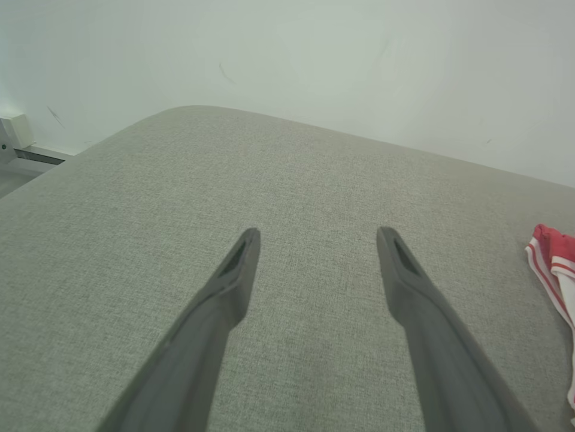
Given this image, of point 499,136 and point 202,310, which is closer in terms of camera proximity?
point 202,310

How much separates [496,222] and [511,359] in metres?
0.161

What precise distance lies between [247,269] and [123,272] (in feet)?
0.544

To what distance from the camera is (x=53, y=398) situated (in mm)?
157

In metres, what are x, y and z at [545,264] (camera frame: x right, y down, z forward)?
(0.227, 0.042, 0.230)

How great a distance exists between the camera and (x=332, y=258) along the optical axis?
0.235 m

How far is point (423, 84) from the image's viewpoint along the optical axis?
551 mm

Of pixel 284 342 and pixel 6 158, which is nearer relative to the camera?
pixel 284 342

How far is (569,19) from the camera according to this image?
43.9cm

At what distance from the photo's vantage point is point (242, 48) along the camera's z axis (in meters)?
0.593

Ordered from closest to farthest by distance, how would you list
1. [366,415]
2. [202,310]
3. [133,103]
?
[202,310] < [366,415] < [133,103]

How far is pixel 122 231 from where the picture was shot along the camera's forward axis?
24.7cm

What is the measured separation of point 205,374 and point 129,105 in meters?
0.795

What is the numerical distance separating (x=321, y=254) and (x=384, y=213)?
3.47 inches

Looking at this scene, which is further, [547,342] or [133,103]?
[133,103]

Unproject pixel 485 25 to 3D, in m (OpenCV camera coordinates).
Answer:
(0.342, -0.332, 0.478)

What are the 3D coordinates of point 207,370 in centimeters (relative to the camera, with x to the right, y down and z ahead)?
(-1.9, 3.7, 7.0)

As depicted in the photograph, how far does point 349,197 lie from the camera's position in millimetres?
297

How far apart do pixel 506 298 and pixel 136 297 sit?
27.9 cm

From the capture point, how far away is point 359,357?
0.181 metres

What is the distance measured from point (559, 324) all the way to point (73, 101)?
0.981 meters

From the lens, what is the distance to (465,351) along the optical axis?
0.061 metres

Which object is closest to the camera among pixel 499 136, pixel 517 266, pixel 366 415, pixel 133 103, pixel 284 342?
pixel 366 415
